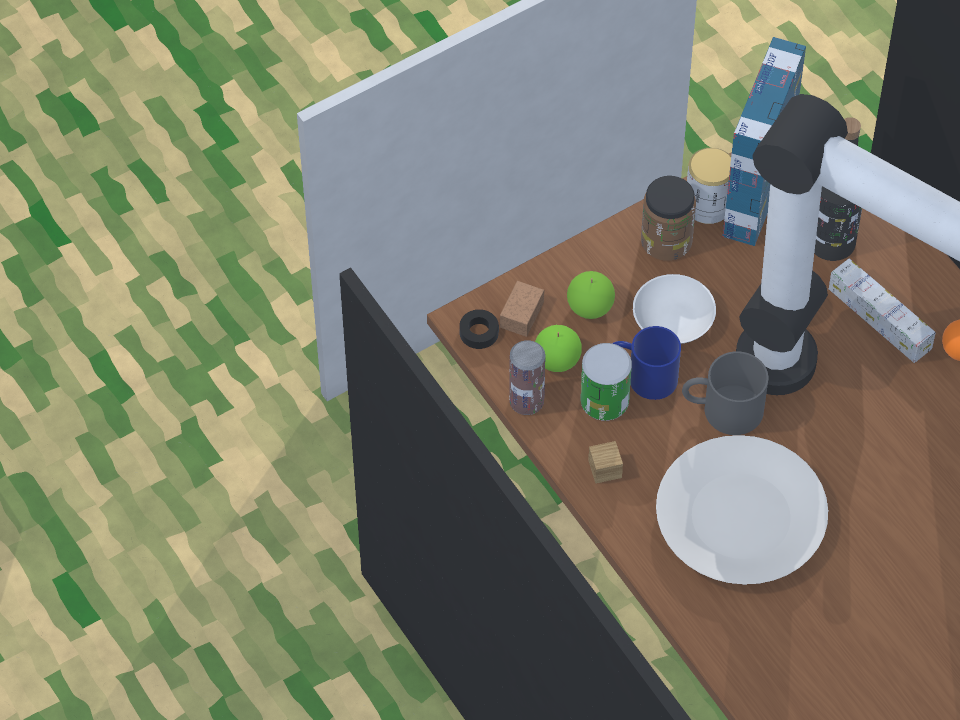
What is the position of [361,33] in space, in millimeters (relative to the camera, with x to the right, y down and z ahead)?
(-231, -637, 5953)

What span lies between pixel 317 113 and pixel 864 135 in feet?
4.634

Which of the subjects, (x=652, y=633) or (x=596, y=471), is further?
(x=652, y=633)

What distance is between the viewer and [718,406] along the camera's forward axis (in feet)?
14.995

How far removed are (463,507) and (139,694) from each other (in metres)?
0.913

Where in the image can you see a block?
(605, 462)

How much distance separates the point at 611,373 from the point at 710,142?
4.434 feet

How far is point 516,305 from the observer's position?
470.6 centimetres

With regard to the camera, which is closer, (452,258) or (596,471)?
(596,471)

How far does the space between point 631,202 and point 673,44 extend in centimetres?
41.9

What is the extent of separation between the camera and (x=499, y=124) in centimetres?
513.1

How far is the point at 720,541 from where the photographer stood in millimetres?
4514

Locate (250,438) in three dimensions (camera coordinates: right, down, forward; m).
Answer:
(-0.410, 0.140, 5.451)

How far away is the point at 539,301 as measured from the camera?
471.7cm

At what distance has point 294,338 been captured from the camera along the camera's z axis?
5567 millimetres

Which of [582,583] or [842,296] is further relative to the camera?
[842,296]

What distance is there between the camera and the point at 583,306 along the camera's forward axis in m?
4.688

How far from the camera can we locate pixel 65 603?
5.271m
